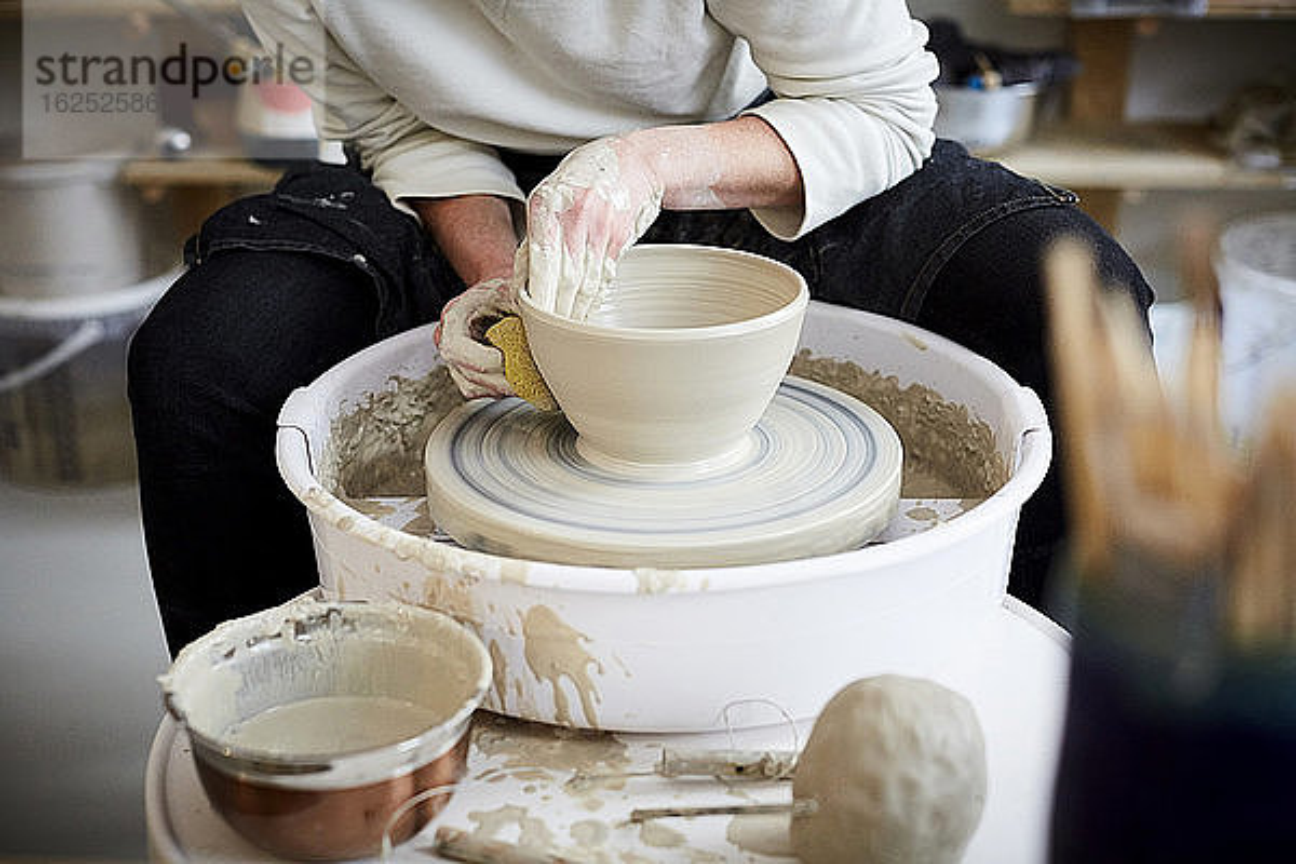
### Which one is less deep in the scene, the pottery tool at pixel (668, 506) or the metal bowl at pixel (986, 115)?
pottery tool

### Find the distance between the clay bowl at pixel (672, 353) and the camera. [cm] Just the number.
133.1

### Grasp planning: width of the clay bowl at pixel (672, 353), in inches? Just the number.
6.7

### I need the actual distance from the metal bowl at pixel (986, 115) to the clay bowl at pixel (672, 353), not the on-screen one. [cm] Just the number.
168.4

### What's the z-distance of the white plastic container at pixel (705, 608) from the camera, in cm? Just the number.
123.9

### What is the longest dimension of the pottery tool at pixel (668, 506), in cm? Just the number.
29.4

